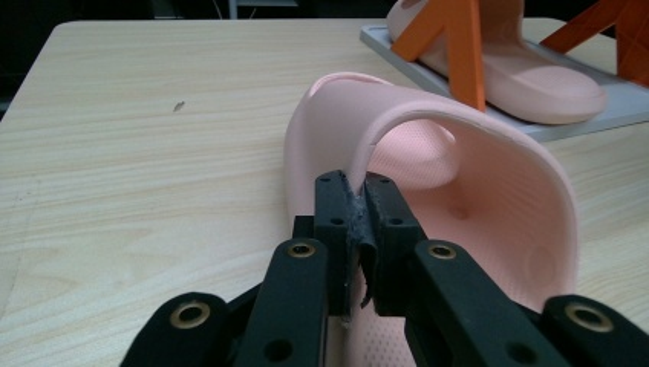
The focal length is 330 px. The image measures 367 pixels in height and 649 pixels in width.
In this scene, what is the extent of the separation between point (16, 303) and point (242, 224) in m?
0.097

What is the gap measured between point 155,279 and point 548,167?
170 millimetres

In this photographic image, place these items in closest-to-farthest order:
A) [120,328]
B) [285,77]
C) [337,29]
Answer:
[120,328] → [285,77] → [337,29]

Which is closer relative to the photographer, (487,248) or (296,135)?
(487,248)

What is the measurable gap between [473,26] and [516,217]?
0.579ft

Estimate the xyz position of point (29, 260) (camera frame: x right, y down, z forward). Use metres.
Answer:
(-0.135, 0.035, 0.150)

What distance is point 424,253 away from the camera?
0.072 metres

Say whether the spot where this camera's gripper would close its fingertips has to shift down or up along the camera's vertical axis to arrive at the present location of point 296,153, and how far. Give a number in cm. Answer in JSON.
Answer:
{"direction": "up", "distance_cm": 2.4}

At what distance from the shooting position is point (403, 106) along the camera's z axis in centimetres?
11.2

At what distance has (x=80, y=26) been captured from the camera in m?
0.367

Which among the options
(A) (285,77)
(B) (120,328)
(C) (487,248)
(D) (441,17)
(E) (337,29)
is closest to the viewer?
(B) (120,328)

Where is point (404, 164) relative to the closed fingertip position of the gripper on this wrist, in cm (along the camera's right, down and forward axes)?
(3.9, -1.9, 8.9)

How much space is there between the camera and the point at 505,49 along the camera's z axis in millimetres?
322

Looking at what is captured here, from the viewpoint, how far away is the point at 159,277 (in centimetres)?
15.1

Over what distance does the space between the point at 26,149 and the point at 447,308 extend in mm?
260

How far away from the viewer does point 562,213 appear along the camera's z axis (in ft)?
0.420

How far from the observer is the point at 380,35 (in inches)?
15.96

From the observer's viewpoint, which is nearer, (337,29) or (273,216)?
(273,216)

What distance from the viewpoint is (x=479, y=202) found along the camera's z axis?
174mm

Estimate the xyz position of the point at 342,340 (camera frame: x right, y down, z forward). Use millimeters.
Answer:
(4, 40, 84)

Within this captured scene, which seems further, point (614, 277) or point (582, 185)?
point (582, 185)

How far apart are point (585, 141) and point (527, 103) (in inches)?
3.00

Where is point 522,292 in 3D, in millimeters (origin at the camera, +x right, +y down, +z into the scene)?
(89, 49, 147)

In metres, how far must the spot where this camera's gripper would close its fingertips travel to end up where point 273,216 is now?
0.082

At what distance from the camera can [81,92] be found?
0.262 meters

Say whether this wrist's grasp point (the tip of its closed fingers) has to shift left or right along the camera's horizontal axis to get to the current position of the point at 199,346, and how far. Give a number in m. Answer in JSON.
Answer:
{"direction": "left", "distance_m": 0.029}

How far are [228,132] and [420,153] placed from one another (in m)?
0.135
